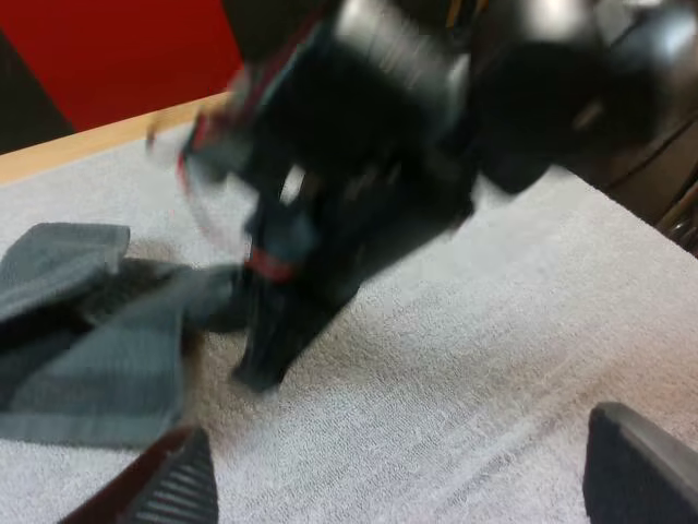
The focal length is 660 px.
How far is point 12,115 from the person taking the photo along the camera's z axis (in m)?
0.818

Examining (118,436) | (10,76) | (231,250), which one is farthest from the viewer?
(10,76)

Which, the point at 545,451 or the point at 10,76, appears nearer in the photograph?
the point at 545,451

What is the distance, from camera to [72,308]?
0.424 meters

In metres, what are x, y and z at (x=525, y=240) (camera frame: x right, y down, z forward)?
(0.140, -0.029, 0.578)

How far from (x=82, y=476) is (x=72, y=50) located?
1.963 ft

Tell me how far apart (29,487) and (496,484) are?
27.8 cm

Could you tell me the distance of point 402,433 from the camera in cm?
44.1

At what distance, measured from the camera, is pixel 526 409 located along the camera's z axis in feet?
1.503

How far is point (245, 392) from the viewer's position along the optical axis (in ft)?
1.412

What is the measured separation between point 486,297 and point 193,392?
238 millimetres

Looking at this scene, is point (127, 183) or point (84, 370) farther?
point (127, 183)

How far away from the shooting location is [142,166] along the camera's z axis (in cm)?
59.0

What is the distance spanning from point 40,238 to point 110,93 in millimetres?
493

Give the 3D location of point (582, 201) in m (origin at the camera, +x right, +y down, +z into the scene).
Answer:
(0.205, -0.068, 0.625)

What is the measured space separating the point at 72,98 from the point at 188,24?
17.8cm

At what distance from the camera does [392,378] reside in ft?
1.538

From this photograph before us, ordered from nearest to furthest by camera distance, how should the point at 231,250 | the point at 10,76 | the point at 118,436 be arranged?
1. the point at 118,436
2. the point at 231,250
3. the point at 10,76

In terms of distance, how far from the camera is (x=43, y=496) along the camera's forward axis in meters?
0.383

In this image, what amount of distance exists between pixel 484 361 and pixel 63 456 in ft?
0.932

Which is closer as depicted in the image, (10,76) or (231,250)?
(231,250)

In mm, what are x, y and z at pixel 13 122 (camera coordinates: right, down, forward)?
(-431, -186, 826)

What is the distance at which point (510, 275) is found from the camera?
547 millimetres
